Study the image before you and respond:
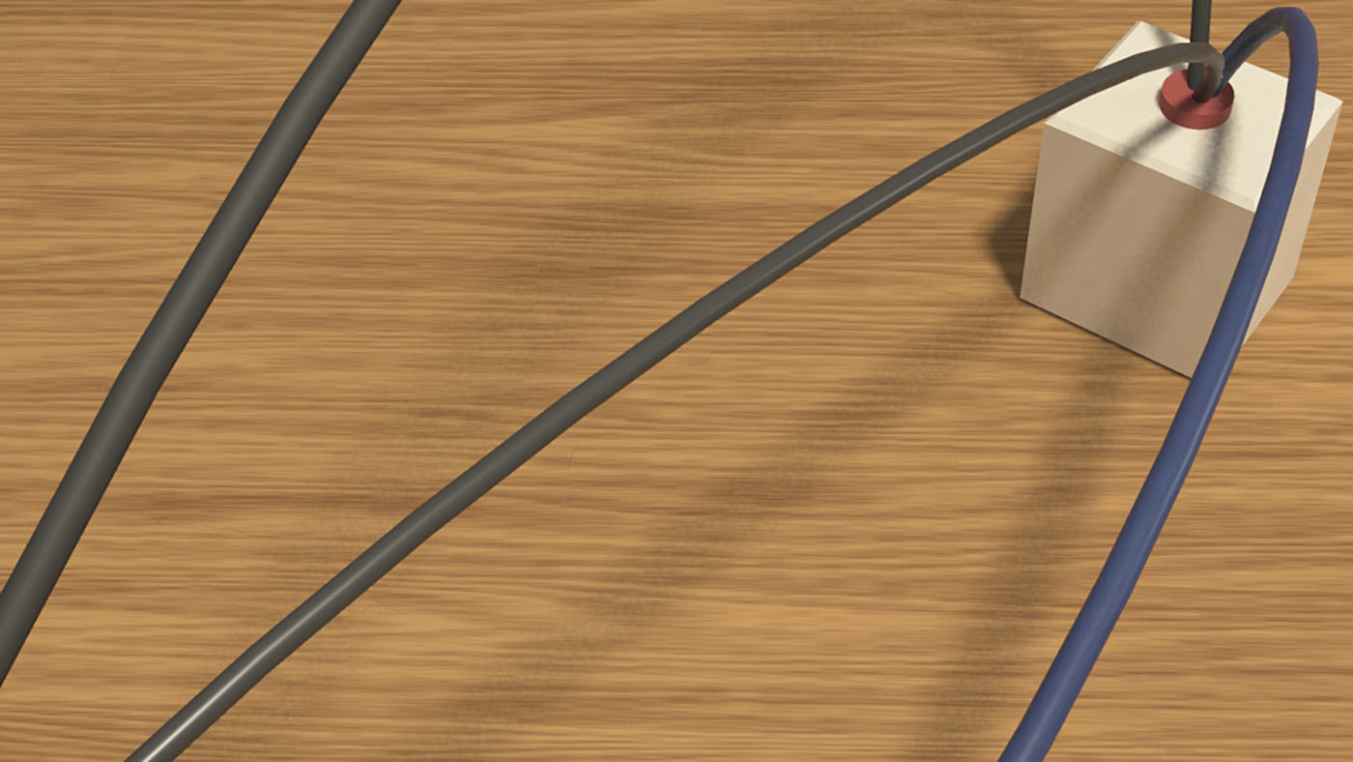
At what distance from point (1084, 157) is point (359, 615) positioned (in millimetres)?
221

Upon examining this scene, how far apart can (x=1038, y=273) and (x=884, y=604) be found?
11.4 cm

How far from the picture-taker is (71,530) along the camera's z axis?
226mm

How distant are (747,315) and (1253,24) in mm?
161

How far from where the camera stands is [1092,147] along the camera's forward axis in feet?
1.71

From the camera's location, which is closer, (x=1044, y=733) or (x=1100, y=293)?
(x=1044, y=733)

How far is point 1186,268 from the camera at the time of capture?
0.53m

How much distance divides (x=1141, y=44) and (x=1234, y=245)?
0.07 m

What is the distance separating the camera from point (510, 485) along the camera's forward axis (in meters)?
0.54

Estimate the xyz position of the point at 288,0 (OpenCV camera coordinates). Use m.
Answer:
(-0.131, -0.128, 0.680)

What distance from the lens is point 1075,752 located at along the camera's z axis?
477 mm

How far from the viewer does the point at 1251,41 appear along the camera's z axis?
1.640ft

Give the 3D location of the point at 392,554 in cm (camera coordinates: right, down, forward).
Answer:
(-4.1, 2.5, 29.5)

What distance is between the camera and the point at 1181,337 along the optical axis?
0.54 meters

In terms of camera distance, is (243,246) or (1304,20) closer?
(243,246)

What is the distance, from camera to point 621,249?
23.42 inches

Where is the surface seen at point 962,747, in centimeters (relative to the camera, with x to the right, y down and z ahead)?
(6.8, 8.7, 47.9)

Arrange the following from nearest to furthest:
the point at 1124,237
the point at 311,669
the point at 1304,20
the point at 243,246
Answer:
the point at 243,246, the point at 1304,20, the point at 311,669, the point at 1124,237

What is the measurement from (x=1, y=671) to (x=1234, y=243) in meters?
0.37

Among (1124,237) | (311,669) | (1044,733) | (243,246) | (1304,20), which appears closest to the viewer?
(243,246)

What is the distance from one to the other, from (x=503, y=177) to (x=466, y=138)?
2.2 cm

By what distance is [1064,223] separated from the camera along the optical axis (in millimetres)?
544
